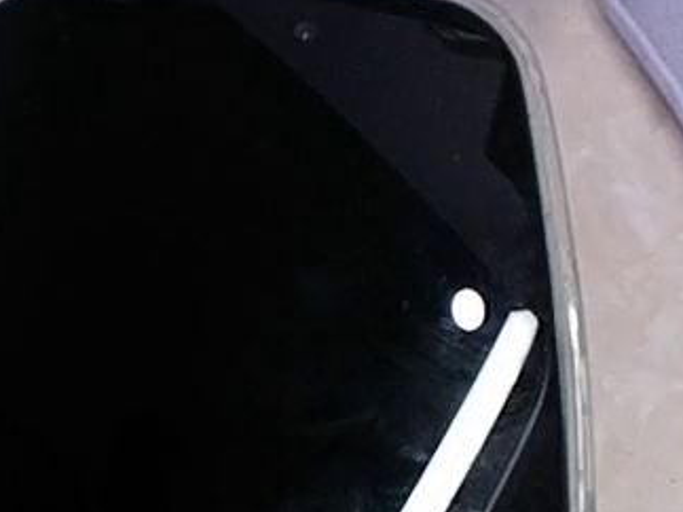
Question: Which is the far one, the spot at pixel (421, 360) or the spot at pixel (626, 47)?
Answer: spot at pixel (626, 47)

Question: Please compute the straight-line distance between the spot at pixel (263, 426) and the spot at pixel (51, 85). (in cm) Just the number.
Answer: 4.6

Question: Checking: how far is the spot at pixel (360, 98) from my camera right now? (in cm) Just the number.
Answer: 8.7

